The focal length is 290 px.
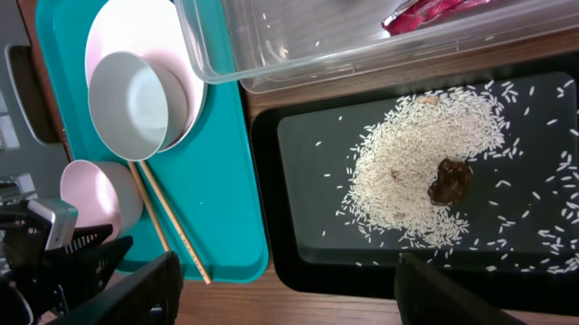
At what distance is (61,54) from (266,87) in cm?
33.8

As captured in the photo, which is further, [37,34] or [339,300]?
[37,34]

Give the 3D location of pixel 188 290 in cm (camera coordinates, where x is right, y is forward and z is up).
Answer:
(-14.0, 41.5, -18.4)

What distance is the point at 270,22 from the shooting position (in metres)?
0.290

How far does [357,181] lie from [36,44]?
1.687 feet

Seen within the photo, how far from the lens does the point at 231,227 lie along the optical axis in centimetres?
36.4

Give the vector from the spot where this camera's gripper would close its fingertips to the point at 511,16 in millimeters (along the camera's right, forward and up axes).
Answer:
(114, 52, 108)

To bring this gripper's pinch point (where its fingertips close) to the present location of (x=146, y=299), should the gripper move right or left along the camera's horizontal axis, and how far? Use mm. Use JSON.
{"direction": "left", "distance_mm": 35}

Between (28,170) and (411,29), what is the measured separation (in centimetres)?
52.2

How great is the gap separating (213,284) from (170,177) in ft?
0.510

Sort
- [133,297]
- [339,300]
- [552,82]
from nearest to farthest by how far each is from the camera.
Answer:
[133,297]
[552,82]
[339,300]

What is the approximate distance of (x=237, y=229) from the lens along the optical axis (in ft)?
1.185

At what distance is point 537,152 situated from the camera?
0.231 meters

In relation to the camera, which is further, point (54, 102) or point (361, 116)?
point (54, 102)

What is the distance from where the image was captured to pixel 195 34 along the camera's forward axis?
0.718 feet

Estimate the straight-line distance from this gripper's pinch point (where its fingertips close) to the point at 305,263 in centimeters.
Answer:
25.0

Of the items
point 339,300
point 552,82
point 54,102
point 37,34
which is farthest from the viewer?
point 54,102

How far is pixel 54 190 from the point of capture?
0.446 m

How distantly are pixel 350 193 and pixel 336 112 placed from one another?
0.083 metres

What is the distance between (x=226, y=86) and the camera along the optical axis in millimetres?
328

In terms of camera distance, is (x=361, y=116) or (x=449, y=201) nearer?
(x=449, y=201)

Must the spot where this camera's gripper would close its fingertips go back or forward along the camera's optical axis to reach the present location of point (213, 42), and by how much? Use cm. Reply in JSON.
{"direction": "forward", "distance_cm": 14.0}

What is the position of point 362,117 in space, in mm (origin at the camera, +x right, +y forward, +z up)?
(71, 278, 41)

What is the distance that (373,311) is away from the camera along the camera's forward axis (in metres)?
0.311

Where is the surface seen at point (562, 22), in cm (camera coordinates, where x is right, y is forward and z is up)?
(19.7, 20.9, 10.0)

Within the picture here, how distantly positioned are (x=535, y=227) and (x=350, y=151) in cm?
16.5

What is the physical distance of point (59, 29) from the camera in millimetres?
415
